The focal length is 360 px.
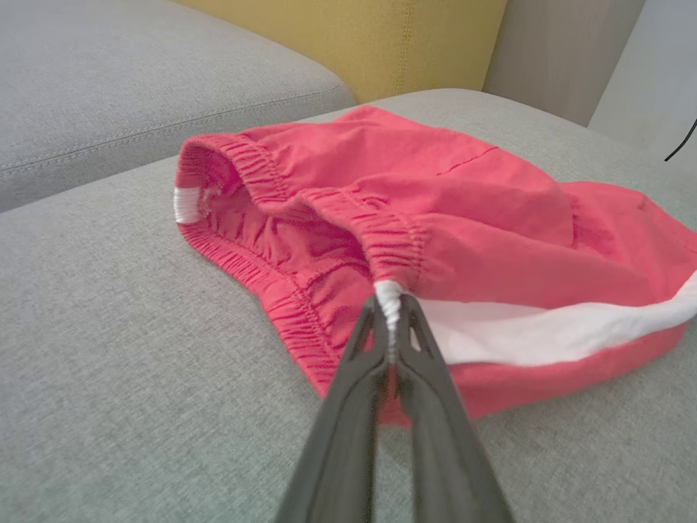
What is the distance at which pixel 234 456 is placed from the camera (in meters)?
0.13

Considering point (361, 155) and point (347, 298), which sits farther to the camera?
point (361, 155)

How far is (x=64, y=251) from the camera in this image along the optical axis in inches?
8.24

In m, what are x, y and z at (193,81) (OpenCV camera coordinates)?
(-0.198, -0.231, 0.488)

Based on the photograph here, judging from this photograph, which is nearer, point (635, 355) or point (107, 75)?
point (635, 355)

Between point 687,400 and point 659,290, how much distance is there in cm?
6.7

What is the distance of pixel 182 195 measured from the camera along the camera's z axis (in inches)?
7.76

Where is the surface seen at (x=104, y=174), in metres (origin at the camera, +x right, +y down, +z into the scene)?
(-0.257, -0.091, 0.407)

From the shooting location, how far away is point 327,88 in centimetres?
57.8

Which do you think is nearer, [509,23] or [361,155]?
[361,155]

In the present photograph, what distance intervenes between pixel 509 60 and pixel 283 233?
77.2 cm

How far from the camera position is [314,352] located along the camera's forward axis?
147 millimetres

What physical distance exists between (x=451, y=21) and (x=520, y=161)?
507 millimetres

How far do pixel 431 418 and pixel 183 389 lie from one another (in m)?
0.12

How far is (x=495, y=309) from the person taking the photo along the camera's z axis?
5.43 inches

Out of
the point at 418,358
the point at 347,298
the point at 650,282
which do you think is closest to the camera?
the point at 418,358

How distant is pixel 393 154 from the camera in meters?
0.21

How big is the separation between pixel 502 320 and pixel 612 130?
3.223ft

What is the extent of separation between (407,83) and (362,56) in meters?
0.09

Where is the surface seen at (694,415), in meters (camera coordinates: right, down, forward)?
(0.172, 0.077, 0.152)

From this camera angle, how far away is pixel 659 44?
0.70 meters

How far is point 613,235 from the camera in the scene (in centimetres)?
20.3

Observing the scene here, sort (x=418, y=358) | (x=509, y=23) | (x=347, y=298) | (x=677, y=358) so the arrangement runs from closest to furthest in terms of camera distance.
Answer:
(x=418, y=358) < (x=347, y=298) < (x=677, y=358) < (x=509, y=23)
